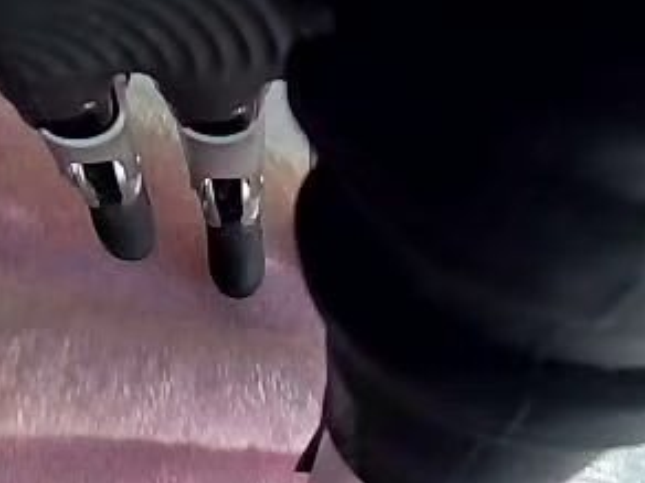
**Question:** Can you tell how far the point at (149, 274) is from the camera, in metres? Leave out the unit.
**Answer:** 0.177

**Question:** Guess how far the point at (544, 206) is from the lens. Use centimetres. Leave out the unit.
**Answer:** 4.9

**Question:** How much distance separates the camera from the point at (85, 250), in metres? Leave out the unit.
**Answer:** 0.175

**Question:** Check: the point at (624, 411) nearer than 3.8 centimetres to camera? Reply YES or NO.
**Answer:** NO

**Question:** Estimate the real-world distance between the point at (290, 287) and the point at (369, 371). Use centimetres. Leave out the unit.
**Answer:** 12.6

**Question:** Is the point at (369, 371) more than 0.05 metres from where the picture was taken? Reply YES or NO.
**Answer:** YES

